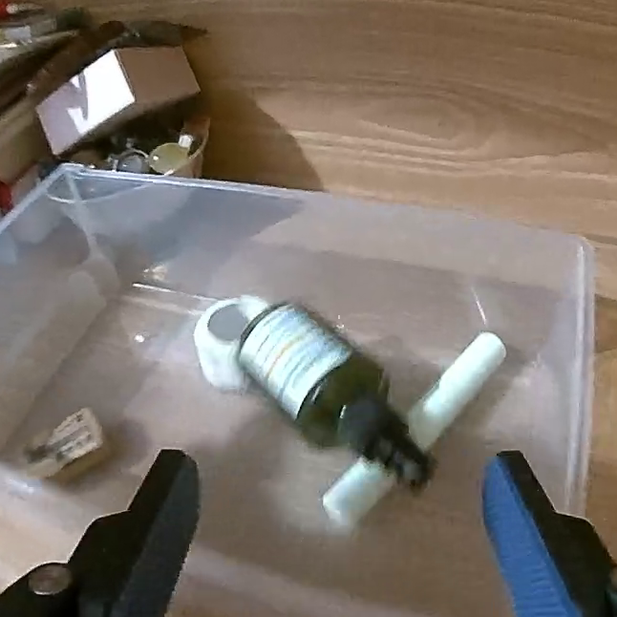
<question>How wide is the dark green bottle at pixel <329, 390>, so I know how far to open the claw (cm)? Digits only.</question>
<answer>3.8</answer>
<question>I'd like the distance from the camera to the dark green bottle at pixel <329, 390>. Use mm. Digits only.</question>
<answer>209</answer>
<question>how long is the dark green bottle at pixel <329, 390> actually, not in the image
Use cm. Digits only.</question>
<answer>9.1</answer>
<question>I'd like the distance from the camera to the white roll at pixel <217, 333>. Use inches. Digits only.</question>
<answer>10.2</answer>
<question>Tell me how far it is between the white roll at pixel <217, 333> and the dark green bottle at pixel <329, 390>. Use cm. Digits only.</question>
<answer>7.3</answer>
